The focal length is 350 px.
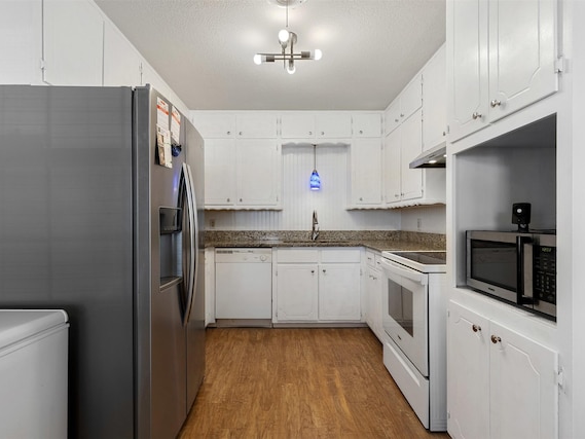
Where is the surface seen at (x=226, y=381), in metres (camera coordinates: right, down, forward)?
(-0.48, 1.19, 2.53)

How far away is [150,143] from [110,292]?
2.09 ft

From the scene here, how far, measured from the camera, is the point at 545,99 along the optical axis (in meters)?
1.07

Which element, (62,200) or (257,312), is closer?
(62,200)

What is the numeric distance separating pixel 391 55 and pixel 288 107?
1.51 m

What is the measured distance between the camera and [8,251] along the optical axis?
4.49ft

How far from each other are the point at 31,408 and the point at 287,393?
160cm

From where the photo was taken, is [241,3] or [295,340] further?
[295,340]

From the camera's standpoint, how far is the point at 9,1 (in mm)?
1575

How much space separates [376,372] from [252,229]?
7.86 ft

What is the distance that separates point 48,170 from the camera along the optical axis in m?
1.38

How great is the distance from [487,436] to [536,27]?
1.51m

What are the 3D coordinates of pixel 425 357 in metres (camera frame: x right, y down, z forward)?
(0.76, 0.79, 1.99)

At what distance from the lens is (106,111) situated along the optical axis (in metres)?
1.40

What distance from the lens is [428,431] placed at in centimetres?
196

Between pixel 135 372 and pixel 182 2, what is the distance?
2061 mm

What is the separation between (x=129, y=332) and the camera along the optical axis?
1412 mm

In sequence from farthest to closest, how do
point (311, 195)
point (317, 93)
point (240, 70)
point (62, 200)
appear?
point (311, 195) → point (317, 93) → point (240, 70) → point (62, 200)

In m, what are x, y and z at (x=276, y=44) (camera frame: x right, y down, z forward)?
(-0.13, -1.32, 2.61)

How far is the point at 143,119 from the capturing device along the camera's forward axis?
55.8 inches

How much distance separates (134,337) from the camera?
1.42 metres

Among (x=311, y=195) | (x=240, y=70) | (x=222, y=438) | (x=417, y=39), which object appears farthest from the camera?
(x=311, y=195)

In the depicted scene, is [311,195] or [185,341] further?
[311,195]
